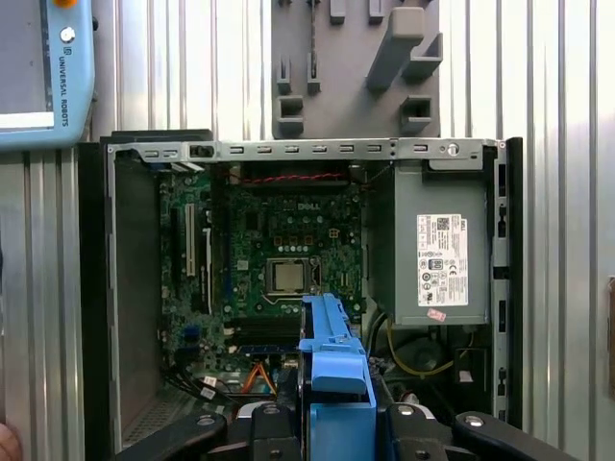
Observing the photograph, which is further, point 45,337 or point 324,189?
point 45,337

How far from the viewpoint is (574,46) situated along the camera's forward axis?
0.473 meters

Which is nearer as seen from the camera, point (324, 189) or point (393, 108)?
point (324, 189)

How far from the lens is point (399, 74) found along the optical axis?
1.535 ft

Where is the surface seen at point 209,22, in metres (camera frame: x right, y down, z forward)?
(-0.123, -0.266, 0.471)

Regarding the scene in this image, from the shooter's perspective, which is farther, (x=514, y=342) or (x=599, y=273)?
(x=599, y=273)

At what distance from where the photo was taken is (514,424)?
0.311 m

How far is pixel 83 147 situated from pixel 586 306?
58.6 centimetres

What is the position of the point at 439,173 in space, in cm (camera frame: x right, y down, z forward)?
(11.0, -5.1, 31.6)

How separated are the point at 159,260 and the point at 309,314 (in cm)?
30.5

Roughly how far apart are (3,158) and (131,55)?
20.8cm

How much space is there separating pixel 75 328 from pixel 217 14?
435 mm

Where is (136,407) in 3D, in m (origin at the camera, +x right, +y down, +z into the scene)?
(-0.172, 0.174, 0.380)

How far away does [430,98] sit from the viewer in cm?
42.9

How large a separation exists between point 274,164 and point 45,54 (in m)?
0.340

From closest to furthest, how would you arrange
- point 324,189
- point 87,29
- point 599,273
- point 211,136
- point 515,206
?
point 515,206 < point 211,136 < point 324,189 < point 87,29 < point 599,273

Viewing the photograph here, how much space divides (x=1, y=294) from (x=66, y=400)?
0.522 ft

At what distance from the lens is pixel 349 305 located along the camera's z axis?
46.1 cm

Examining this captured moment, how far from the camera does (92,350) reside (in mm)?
305

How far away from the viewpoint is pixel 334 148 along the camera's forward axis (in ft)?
0.997

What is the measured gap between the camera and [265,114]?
47.3 centimetres

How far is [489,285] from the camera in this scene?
0.318m

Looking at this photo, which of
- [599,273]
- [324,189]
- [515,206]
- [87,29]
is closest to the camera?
[515,206]
